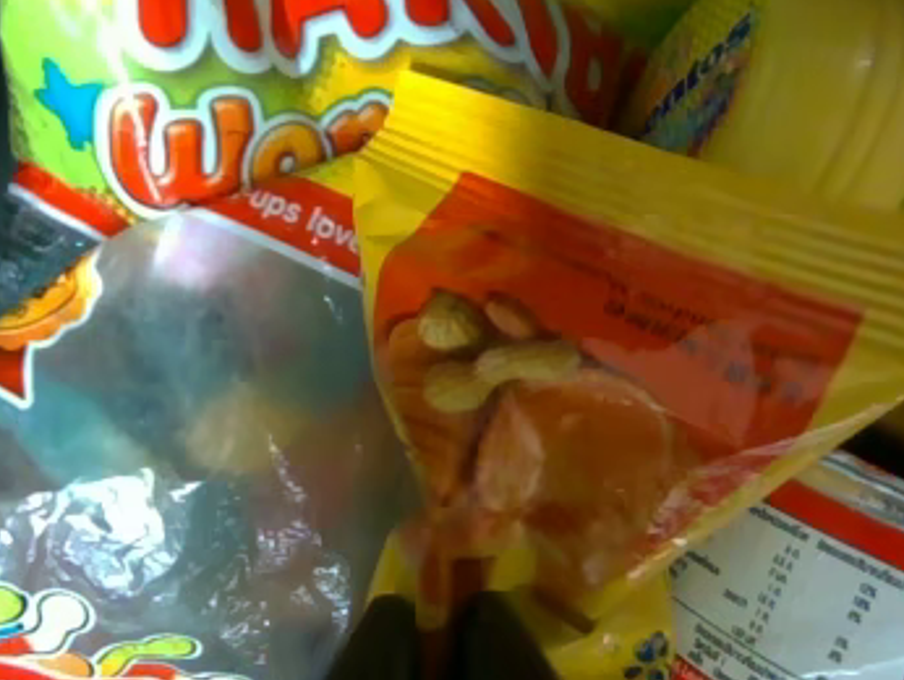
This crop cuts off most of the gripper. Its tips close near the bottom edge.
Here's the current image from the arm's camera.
<question>For alignment with the container at [821, 79], is a rightward move of the end effector required? Write 1 for yes and 0 for no.</question>
<answer>1</answer>
<question>To aim at the yellow-orange packet at [654, 323], where should the TCP go, across and up or down (centimetres)? A rough figure will do. Spell it out.</question>
<answer>Two centimetres right and four centimetres up.</answer>
<question>Up or down relative to the camera picture to get the arm pointing at the container at [821, 79]?</question>
<answer>Up.</answer>
